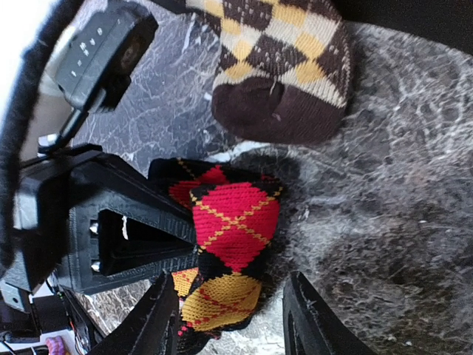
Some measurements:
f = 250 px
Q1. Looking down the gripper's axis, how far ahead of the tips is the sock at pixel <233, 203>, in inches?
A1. 0.9 in forward.

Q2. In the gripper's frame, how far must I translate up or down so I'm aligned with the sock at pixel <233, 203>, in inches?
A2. It's 1.4 in up in the gripper's frame.

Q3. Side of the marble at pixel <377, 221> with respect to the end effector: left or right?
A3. Hmm, right.

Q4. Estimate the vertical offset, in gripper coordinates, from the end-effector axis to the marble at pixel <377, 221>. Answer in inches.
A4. Go 1.3 in up.

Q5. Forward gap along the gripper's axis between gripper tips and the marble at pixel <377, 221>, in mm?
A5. About 11 mm along the axis.

